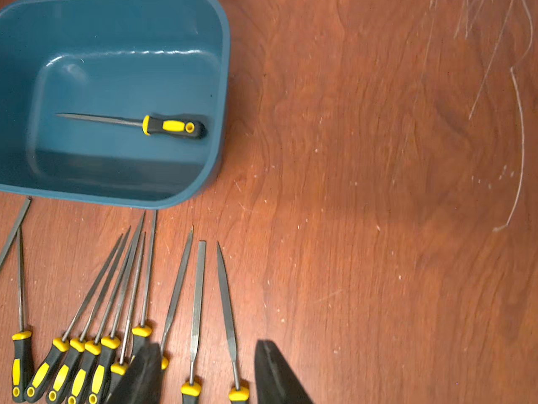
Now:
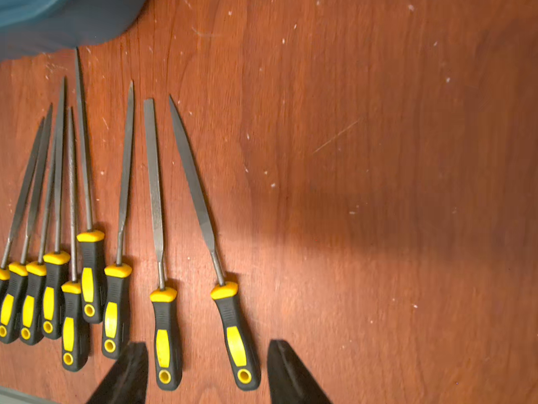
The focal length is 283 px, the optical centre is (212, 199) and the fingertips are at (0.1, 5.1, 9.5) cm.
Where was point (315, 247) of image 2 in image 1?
[308, 372]
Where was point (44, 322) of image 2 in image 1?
[90, 394]
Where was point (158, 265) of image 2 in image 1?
[190, 364]
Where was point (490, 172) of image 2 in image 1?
[425, 343]
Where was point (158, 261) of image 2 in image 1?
[191, 361]
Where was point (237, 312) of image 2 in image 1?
out of view
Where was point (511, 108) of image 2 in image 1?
[438, 304]
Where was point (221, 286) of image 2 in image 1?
[236, 390]
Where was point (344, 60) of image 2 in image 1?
[336, 249]
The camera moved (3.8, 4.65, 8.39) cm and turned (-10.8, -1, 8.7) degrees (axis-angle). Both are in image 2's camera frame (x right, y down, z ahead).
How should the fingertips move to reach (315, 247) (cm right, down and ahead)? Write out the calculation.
Same point in image 1: (308, 372)
Lens distortion: small, but non-square pixels can throw off triangulation
Depth by eye ≈ 16.6 cm
Right of the camera ≈ 6.1 cm
Down from the camera ≈ 2.6 cm
From the fingertips = (right, down, depth) - fingertips = (6.1, 2.6, 16.6) - (0.1, 5.1, 9.5) = (6.0, -2.5, 7.1) cm
Would the fingertips close on that exact spot? no
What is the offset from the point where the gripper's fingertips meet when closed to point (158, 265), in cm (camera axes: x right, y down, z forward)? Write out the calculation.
Same point in image 1: (190, 364)
Lens distortion: small
With the camera's turn undone = (190, 364) rotated by (10.8, 1, -8.7) degrees = (216, 300)
Shift in x = 216 - 158 = 58 px
Pixels from centre = 216 - 212 = 4 px
Depth = (focal length × move right - pixels from centre × move ahead) / shift = (283 × 3.8 - 4 × 8.39) / 58 = (1075.4 - 33.56) / 58 = 1041.84 / 58 = 18.0 cm
Right of the camera ≈ -3.5 cm
Down from the camera ≈ 3.9 cm
From the fingertips = (right, down, depth) - fingertips = (-3.5, 3.9, 18.0) - (0.1, 5.1, 9.5) = (-3.6, -1.2, 8.5) cm
Would the fingertips close on that exact spot? no
